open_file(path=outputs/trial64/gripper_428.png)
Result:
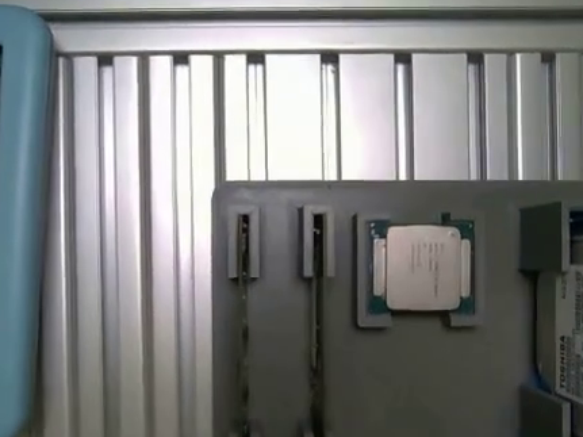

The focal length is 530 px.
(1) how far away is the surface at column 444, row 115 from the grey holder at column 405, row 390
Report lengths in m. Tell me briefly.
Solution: About 0.148 m apart.
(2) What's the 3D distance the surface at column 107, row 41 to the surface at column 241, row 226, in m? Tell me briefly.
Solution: Straight line: 0.128 m.
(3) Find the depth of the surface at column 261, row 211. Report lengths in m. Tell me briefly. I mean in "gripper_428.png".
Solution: It's about 0.278 m away.
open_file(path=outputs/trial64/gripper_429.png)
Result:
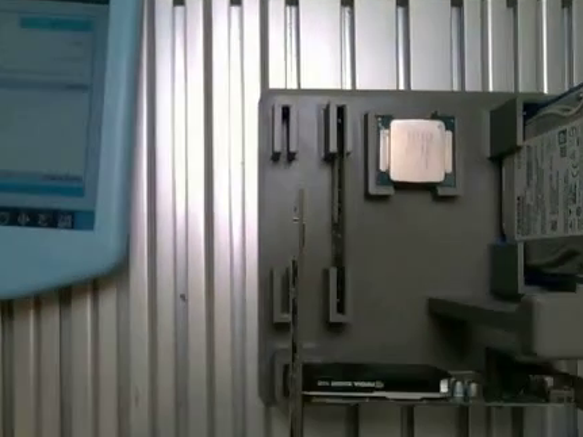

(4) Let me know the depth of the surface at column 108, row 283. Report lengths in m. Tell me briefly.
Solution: Roughly 0.361 m from the viewpoint.
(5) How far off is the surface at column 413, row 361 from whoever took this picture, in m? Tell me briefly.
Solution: Roughly 0.368 m from the viewpoint.
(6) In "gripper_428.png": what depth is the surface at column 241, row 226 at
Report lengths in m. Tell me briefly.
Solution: I'd say 0.253 m.
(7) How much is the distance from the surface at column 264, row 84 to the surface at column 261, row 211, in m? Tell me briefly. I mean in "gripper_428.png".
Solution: It's about 0.070 m.
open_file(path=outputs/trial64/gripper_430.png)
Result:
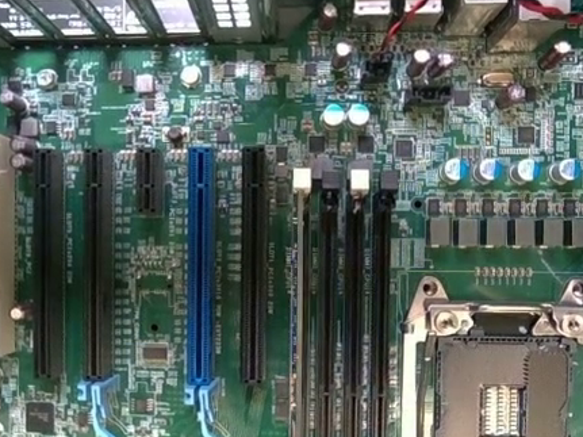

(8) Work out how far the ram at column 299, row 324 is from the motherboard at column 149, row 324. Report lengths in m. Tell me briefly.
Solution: Close to 0.060 m.
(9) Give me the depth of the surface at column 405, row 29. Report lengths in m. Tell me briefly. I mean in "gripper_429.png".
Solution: Around 0.401 m.
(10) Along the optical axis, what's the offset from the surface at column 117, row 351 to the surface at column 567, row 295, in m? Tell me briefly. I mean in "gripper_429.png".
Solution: -0.116 m.
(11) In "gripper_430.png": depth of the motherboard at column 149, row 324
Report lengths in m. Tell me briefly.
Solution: It's about 0.208 m away.
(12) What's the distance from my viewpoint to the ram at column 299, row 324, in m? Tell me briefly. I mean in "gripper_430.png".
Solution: Approximately 0.204 m.
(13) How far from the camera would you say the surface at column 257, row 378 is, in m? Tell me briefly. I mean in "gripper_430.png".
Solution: 0.201 m or so.
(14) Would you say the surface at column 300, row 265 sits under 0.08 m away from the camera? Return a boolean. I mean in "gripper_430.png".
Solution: False
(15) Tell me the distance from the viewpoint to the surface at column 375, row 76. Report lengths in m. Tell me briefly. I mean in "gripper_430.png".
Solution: Looks like 0.205 m.
